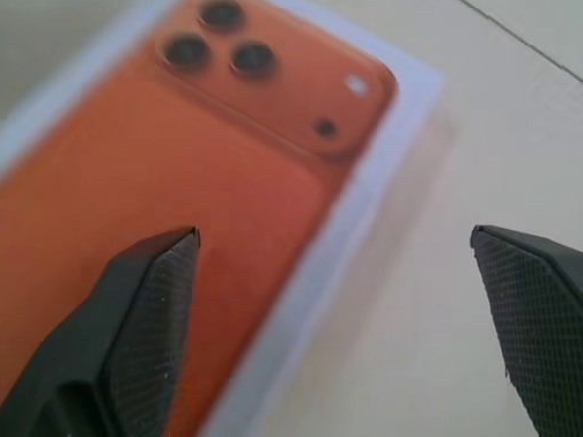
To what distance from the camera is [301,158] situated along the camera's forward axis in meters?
0.141

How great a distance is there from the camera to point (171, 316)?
0.272ft

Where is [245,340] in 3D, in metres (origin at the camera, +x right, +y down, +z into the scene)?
(-0.011, 0.030, 0.111)

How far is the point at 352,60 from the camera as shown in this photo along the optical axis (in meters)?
0.157

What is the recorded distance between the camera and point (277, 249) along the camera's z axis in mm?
126

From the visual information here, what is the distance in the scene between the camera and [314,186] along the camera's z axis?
0.138 m

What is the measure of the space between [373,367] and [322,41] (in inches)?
4.34

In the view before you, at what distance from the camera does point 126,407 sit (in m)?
0.062

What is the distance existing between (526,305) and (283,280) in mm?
61

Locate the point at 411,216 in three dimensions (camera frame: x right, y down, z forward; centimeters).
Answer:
(4.4, -0.1, 16.9)

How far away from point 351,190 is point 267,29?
0.209 feet

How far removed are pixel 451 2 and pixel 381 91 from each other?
0.114 meters

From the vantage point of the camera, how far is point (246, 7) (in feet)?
0.522

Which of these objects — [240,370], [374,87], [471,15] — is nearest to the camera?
[240,370]

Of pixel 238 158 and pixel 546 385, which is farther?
pixel 238 158

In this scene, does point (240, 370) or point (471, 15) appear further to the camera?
point (471, 15)

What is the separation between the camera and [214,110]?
0.142 meters

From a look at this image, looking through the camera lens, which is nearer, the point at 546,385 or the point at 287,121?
the point at 546,385

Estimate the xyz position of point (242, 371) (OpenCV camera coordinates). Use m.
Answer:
(-0.012, 0.037, 0.111)

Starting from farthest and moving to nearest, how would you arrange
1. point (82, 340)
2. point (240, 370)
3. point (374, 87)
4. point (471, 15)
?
point (471, 15), point (374, 87), point (240, 370), point (82, 340)

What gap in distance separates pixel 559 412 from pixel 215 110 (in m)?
0.117

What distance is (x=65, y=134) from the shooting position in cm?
12.7

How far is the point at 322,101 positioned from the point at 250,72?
2.5 cm
